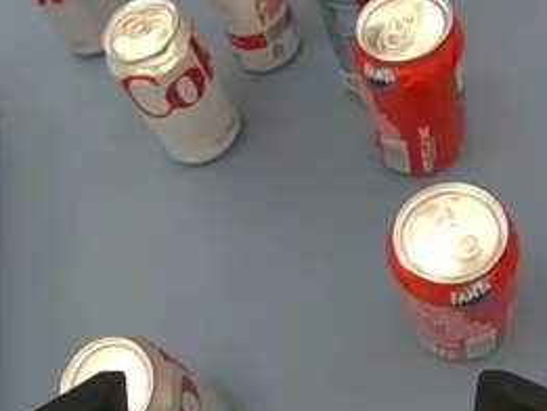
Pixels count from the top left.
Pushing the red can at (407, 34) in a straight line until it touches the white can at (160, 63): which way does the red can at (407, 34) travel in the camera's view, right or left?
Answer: left
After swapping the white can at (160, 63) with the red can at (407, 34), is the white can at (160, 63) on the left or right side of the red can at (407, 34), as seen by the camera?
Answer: right
